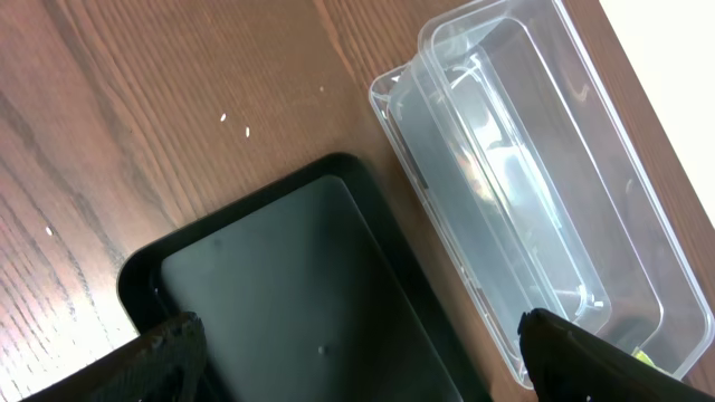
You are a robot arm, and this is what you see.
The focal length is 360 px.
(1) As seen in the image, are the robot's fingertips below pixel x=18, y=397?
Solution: No
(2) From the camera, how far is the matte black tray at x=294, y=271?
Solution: 29.3cm
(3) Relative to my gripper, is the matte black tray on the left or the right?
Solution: Left
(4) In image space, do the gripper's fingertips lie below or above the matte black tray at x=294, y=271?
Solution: Below
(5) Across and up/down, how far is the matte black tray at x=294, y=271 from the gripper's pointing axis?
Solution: 5.3cm to the left, 10.7cm down
